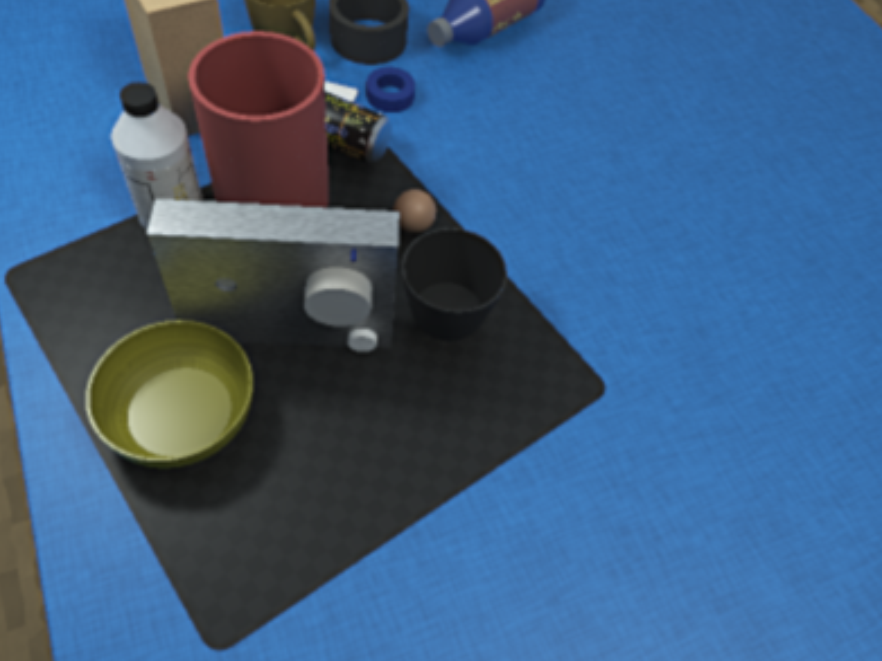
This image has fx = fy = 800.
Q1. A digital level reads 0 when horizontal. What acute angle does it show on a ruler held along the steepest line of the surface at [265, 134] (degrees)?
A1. 90

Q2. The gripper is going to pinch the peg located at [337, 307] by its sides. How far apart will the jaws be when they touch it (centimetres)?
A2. 5.3

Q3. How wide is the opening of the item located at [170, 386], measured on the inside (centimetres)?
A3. 12.5

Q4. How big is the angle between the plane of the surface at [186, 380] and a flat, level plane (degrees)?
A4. 1

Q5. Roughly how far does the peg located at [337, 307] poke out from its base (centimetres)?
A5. 2.1

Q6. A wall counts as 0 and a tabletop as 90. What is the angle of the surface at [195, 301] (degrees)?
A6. 0

